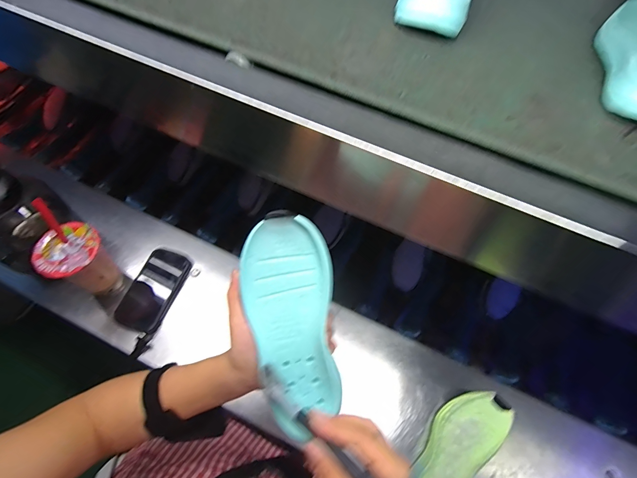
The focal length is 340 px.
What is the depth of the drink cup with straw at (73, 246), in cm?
54.9
